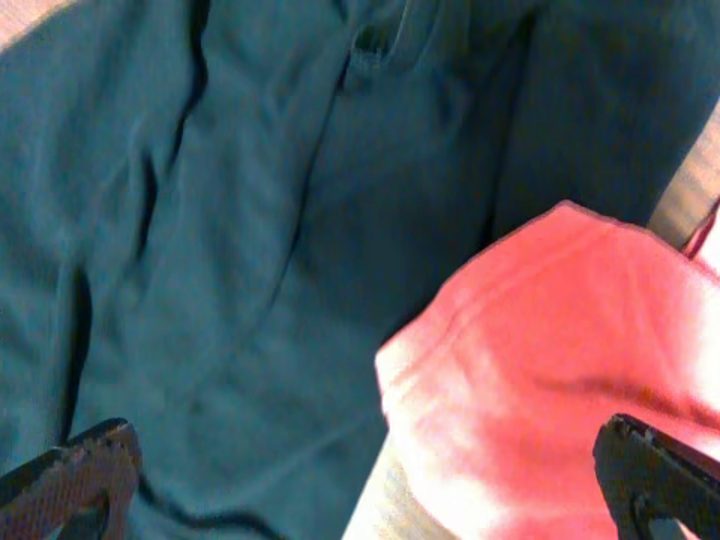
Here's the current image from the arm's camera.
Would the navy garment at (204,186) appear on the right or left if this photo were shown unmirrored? left
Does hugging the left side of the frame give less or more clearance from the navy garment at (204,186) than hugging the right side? less
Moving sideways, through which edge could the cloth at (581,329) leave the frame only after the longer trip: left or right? left
